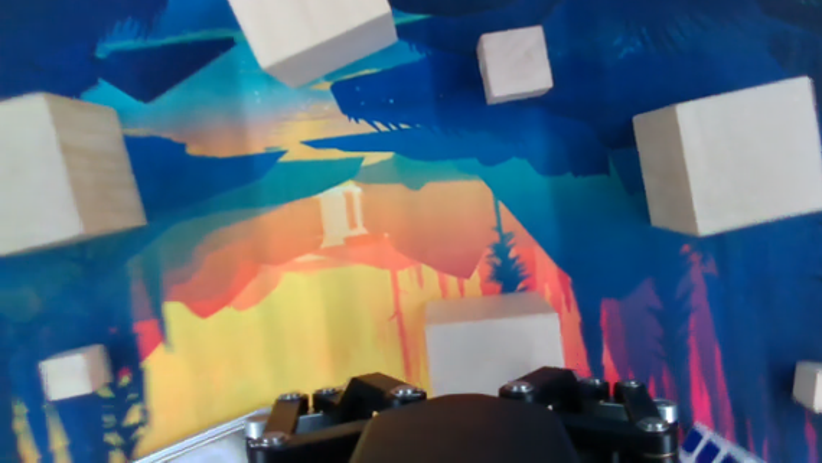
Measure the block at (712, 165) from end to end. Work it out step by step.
Physical size ≈ 8.0 cm
Opposite edges: (643, 180), (820, 142)
Size in the image = √((820 - 643)² + (180 - 142)²) = 181 px
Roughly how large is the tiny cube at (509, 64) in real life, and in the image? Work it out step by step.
Physical size ≈ 3.2 cm
Opposite edges: (480, 70), (548, 58)
Size in the image = √((548 - 480)² + (70 - 58)²) = 69 px
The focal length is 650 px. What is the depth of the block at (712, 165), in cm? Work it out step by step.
Distance = focal length × physical size / size in the image = 650 × 8.0 / 181 = 28.7 cm
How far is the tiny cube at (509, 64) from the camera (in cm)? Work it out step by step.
Distance = focal length × physical size / size in the image = 650 × 3.2 / 69 = 30.1 cm
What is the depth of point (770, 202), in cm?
28.1
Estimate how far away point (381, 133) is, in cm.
33.2
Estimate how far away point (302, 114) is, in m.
0.329
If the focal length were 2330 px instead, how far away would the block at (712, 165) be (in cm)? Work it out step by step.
Distance = focal length × physical size / size in the image = 2330 × 8.0 / 181 = 103.0 cm
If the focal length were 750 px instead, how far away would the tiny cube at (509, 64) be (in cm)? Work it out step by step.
Distance = focal length × physical size / size in the image = 750 × 3.2 / 69 = 34.8 cm
